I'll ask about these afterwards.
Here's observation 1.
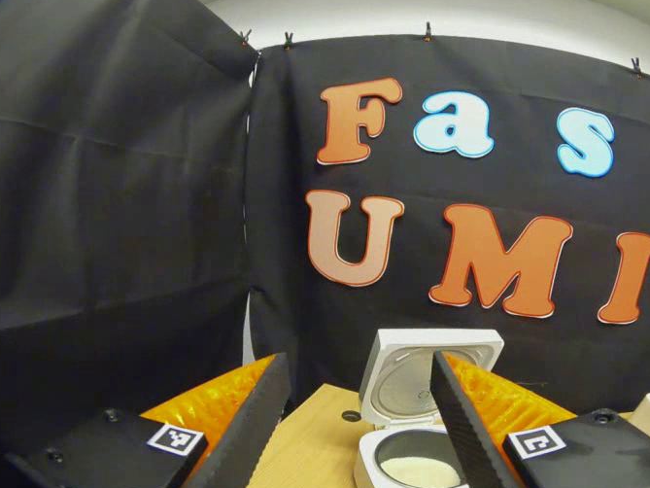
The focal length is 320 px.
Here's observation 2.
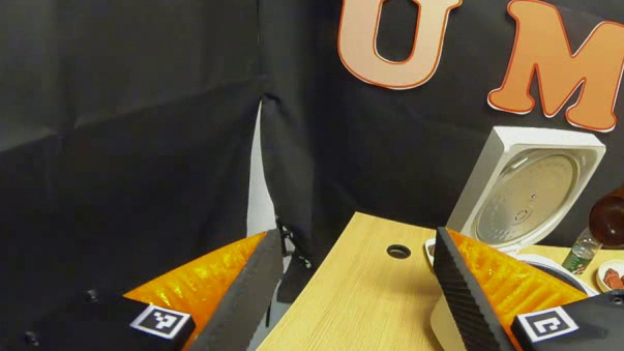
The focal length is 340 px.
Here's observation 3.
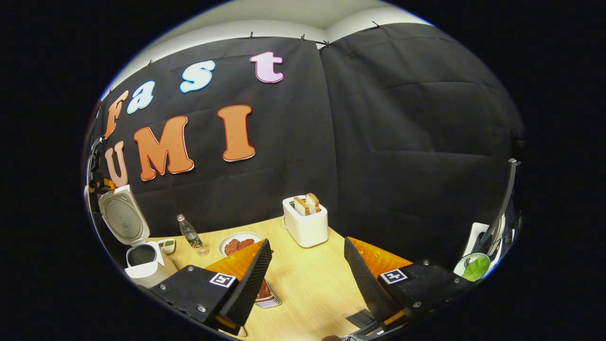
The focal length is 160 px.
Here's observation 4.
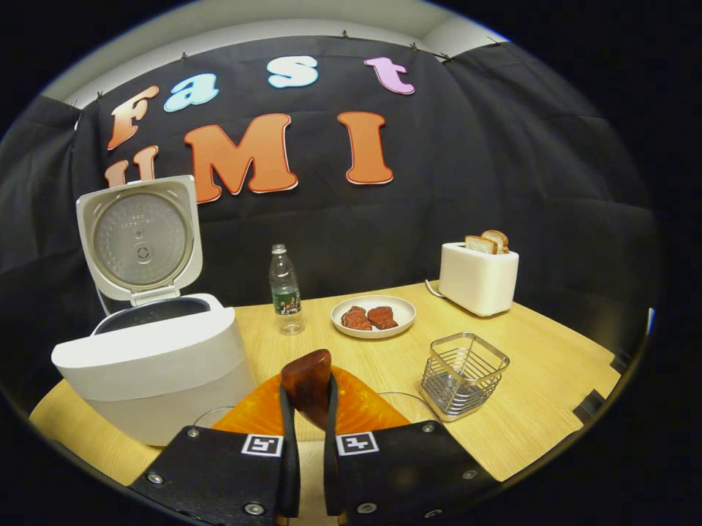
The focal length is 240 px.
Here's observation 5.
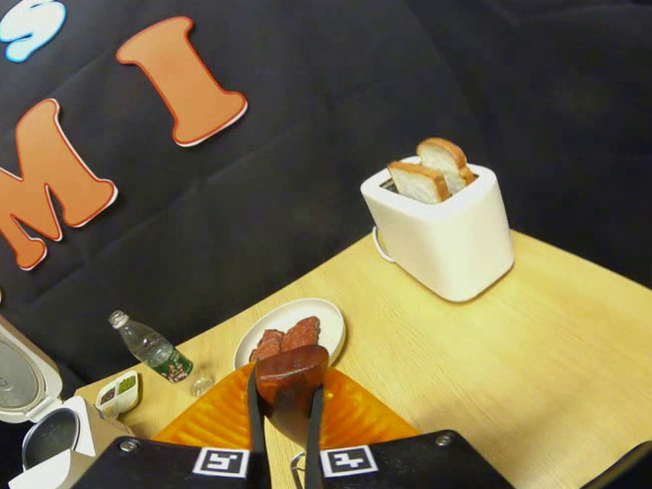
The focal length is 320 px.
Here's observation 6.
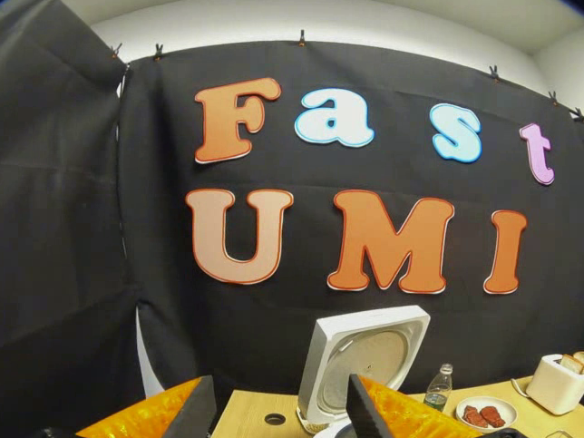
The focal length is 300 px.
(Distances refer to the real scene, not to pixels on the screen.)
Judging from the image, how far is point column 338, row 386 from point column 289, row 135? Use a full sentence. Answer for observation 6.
The 3D distance between point column 338, row 386 and point column 289, row 135 comes to 72.1 centimetres.
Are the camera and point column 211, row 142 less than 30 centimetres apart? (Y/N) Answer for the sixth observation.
N
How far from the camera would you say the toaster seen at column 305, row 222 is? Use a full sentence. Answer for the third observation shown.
The toaster seen at column 305, row 222 is at a depth of 45.2 centimetres.
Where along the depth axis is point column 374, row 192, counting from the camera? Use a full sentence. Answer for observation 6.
Looking through the camera, point column 374, row 192 is about 77.9 centimetres away.
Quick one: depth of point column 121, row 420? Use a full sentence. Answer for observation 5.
The camera sees point column 121, row 420 at a depth of 45.3 centimetres.
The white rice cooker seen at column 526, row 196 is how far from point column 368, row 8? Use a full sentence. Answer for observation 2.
Point column 368, row 8 and the white rice cooker seen at column 526, row 196 sit about 61.9 centimetres from each other.
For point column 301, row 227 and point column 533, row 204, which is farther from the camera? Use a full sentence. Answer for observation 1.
As for point column 301, row 227 and point column 533, row 204, the farther away is point column 301, row 227.
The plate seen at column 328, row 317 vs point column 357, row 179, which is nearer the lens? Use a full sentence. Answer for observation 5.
Of the two, the plate seen at column 328, row 317 and point column 357, row 179, the one nearest the camera is the plate seen at column 328, row 317.
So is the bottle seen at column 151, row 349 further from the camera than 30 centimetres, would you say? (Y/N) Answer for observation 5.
Y
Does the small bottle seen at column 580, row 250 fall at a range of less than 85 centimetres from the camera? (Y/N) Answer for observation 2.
Y
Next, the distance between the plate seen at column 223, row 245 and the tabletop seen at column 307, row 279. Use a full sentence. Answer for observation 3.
A straight line from the plate seen at column 223, row 245 to the tabletop seen at column 307, row 279 would be 39.1 centimetres long.
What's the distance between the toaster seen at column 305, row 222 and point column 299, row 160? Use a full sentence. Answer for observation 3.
The distance of the toaster seen at column 305, row 222 from point column 299, row 160 is about 44.1 centimetres.
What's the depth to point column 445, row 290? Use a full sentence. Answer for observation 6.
The distance from the camera to point column 445, row 290 is 74.6 centimetres.
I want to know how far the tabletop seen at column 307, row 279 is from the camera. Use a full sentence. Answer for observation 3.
The tabletop seen at column 307, row 279 lies at roughly 34.0 centimetres from the camera.
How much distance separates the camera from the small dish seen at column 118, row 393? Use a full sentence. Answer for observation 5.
Looking through the camera, the small dish seen at column 118, row 393 is about 52.7 centimetres away.
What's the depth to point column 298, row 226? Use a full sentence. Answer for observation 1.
The depth at point column 298, row 226 is 102.4 centimetres.
